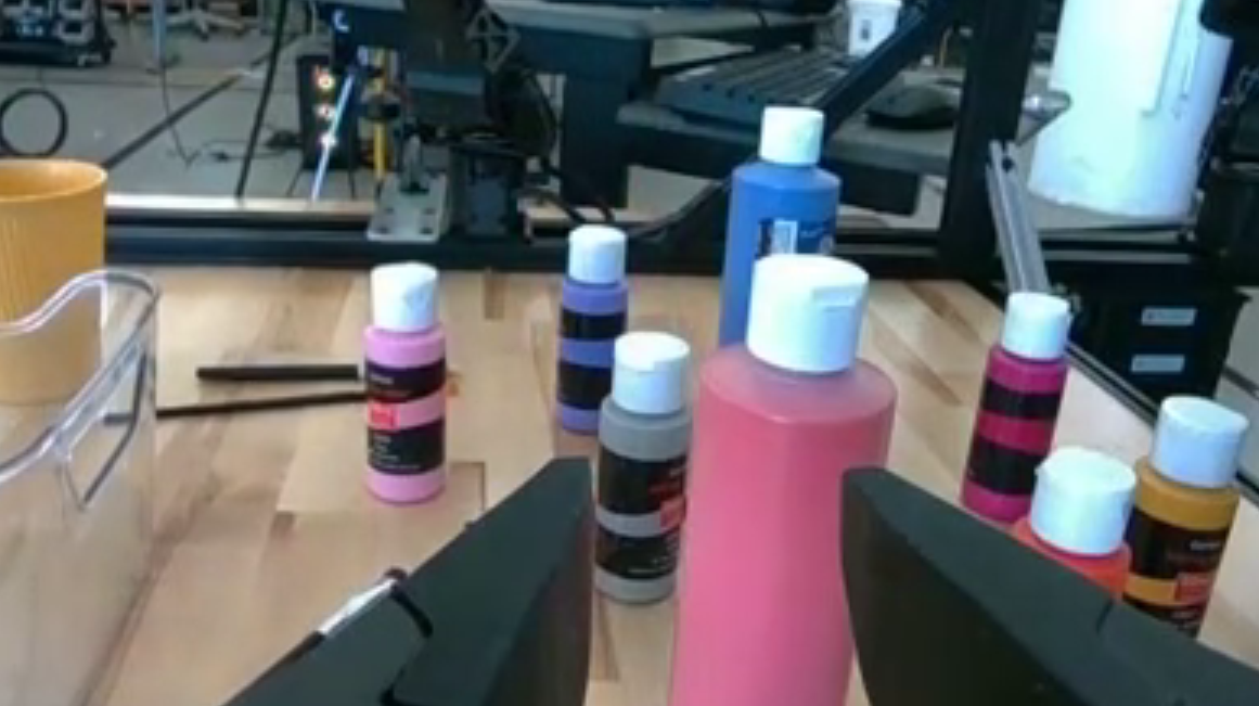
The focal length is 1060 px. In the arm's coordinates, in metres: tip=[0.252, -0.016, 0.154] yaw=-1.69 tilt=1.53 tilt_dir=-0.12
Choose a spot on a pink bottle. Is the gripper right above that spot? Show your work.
Pink bottle: pixel (775, 580)
Spot straight below the gripper: below the picture
Error right in the picture ≈ 0.037 m
Error up in the picture ≈ 0.131 m
Picture right, in the arm's axes = (cos(yaw), sin(yaw)) = (cos(-1.69), sin(-1.69)) = (-0.119, -0.993)
Picture up, in the arm's axes = (-sin(yaw), cos(yaw)) = (0.993, -0.119)
Move = error right · picture right + error up · picture up = 0.037 · (-0.119, -0.993) + 0.131 · (0.993, -0.119) = (0.126, -0.052) m
Goal = tip + move = (0.252, -0.016) + (0.126, -0.052) = (0.378, -0.068) m
Distance to move = √(0.126² + (-0.052)²) = 0.136 m
Lined up (within 0.02 m)? 0.136 ≥ 0.02, so no
